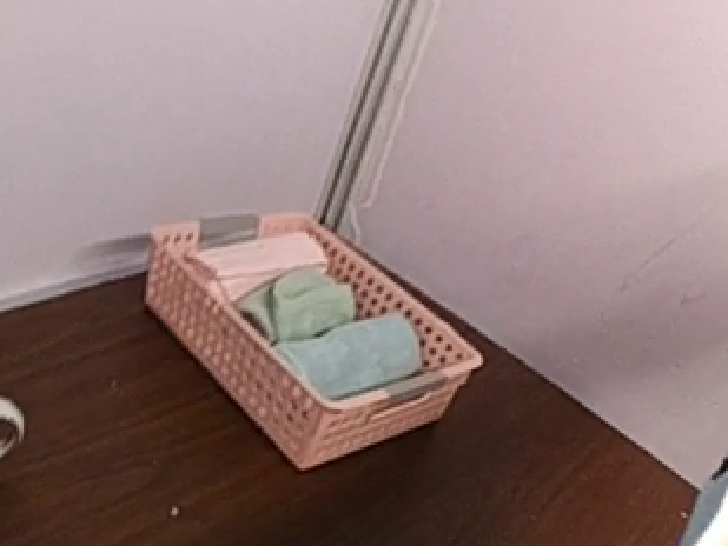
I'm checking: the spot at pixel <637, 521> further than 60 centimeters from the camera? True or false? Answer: true
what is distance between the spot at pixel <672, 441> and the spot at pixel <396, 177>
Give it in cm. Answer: roughly 51.0 centimeters
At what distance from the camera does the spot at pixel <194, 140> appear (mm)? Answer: roughly 863 millimeters
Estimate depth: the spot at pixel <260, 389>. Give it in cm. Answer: roughly 67.2 centimeters
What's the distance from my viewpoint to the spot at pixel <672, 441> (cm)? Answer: roughly 89.9 centimeters
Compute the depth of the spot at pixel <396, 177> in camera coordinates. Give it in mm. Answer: roughly 1107 millimeters
